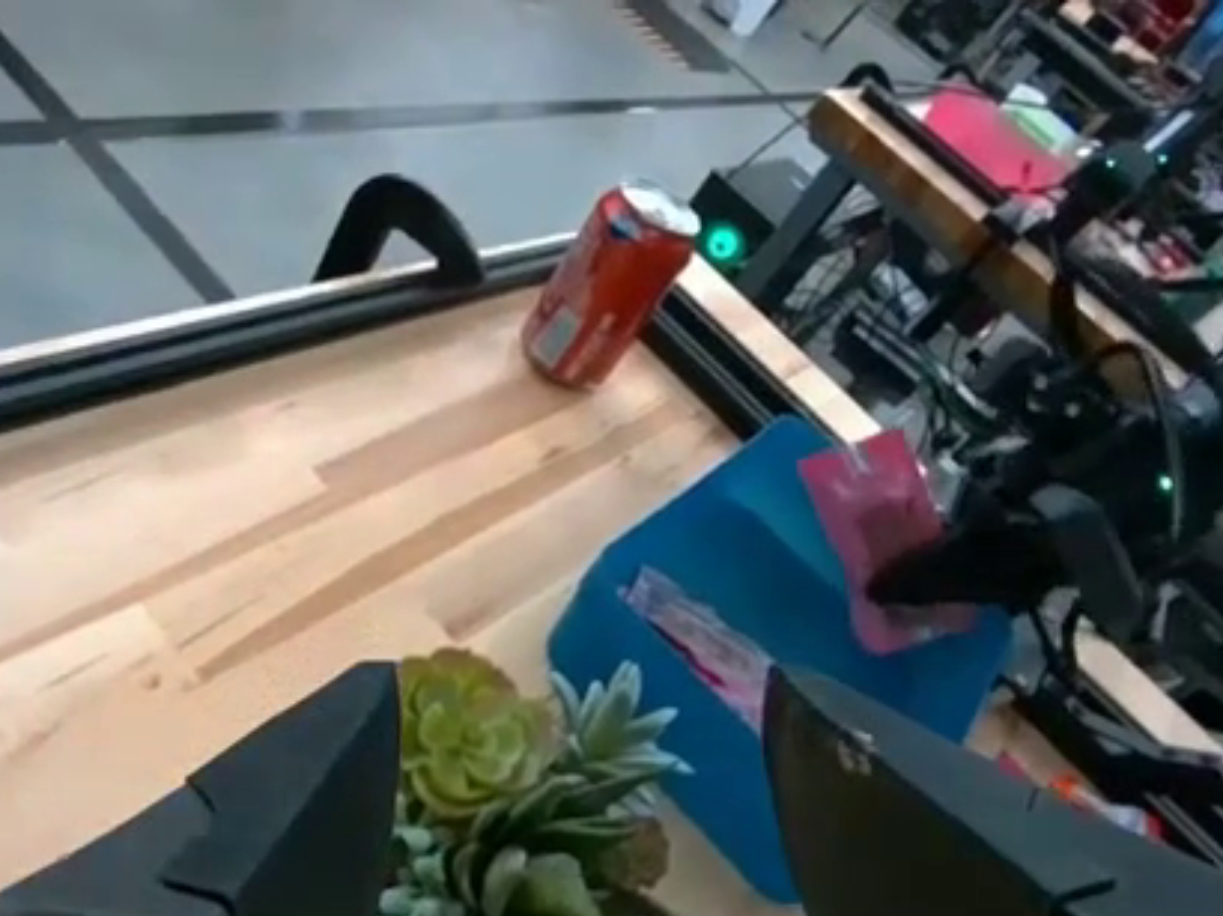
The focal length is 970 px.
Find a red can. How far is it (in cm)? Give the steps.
Pixel: (633, 243)
Edge pixels: (546, 376), (667, 195)
Apparent span = sqrt((667 - 546)^2 + (376 - 195)^2) = 218 px
Real span ≈ 13.0 cm
Distance from the camera = focal length * real span / apparent span = 970 * 13.0 / 218 = 57.8 cm
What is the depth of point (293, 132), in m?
2.41
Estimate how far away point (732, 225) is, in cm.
210.4
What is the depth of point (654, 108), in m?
3.73
